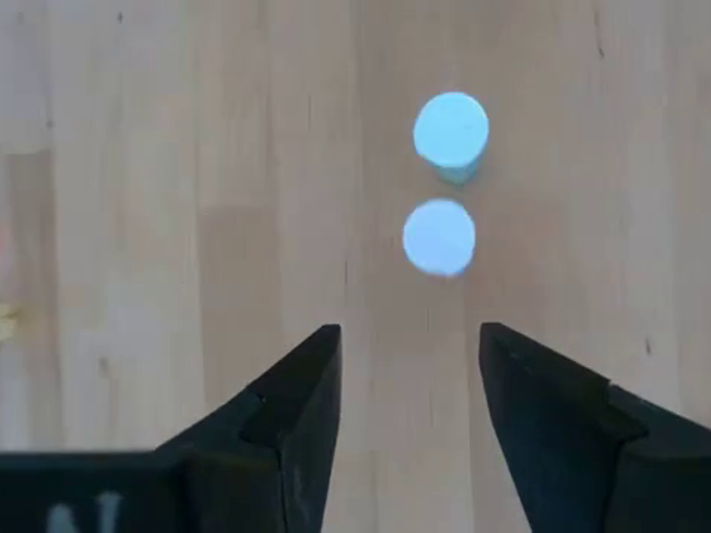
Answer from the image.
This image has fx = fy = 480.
Which horizontal and vertical shift centers the end effector on the white cap at (439,237)? A rough figure will do. Reply in plain English.

Aligning the claw with the white cap at (439,237) in the end effector's frame takes 15 millimeters right and 5 millimeters up.

Advance the TCP 36 millimeters along its approach direction: would it remain short of the white cap at (439,237)? (yes/no)

Yes.

